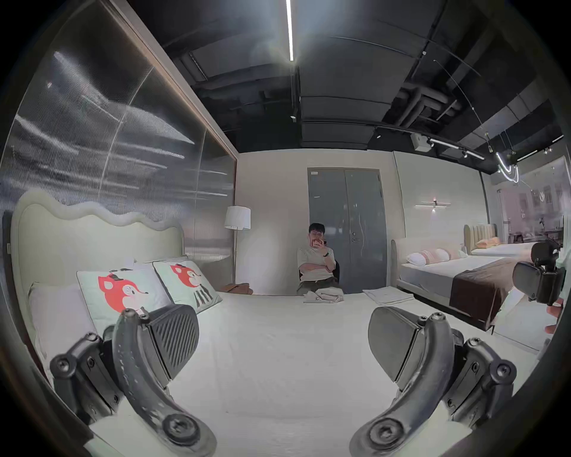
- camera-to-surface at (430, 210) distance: 2.7 metres
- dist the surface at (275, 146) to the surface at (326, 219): 1.8 metres
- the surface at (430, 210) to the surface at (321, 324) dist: 3.6 metres
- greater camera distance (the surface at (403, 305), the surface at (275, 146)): The surface at (275, 146)
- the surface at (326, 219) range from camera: 2.9 metres
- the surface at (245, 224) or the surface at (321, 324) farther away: The surface at (245, 224)
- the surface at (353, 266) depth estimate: 2.8 metres
